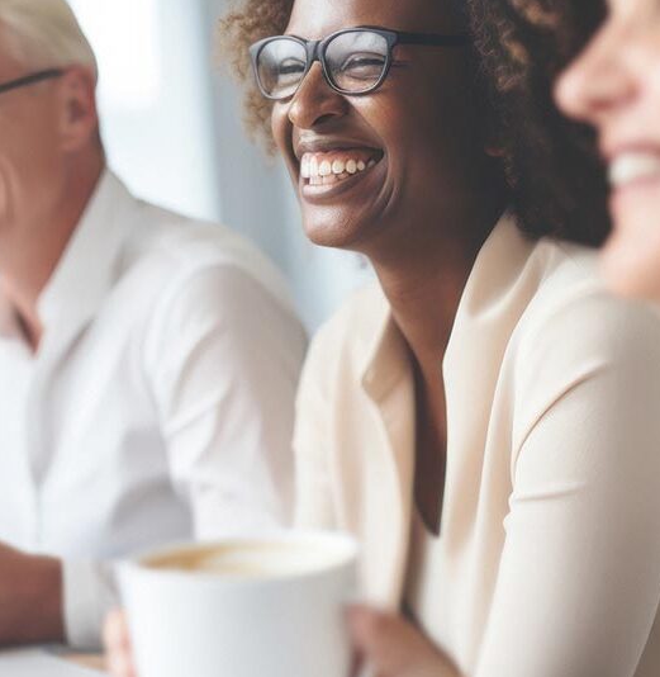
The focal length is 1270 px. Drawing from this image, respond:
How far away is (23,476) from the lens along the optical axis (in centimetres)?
181

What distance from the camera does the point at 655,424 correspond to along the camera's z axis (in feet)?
3.09

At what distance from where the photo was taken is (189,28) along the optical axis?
6.40m

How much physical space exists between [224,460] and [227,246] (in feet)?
1.00

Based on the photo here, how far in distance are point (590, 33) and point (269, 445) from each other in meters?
0.73

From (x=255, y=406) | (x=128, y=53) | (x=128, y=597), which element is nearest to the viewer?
(x=128, y=597)

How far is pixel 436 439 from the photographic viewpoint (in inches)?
50.4

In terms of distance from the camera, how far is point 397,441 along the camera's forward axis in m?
1.25

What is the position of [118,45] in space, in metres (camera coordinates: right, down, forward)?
(-1.01, -1.39, 5.95)

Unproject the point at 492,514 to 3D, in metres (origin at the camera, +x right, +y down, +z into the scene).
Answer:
(0.14, 0.15, 1.09)

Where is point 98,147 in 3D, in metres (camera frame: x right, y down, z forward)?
(-0.34, -0.28, 1.87)

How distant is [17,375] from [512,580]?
1.10m

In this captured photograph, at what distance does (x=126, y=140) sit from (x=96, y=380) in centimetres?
459

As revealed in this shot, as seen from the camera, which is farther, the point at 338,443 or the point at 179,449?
the point at 179,449

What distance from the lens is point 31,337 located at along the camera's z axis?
6.24 feet

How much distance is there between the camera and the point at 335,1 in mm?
1145

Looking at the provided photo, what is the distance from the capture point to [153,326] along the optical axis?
1636 mm

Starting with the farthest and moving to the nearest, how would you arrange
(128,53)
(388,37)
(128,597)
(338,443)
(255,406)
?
(128,53) > (255,406) > (338,443) > (388,37) > (128,597)

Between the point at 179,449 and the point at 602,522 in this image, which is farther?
the point at 179,449

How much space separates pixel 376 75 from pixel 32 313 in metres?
0.92

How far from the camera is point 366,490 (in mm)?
1285

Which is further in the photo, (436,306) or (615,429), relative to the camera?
(436,306)

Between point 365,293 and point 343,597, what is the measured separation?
80 cm
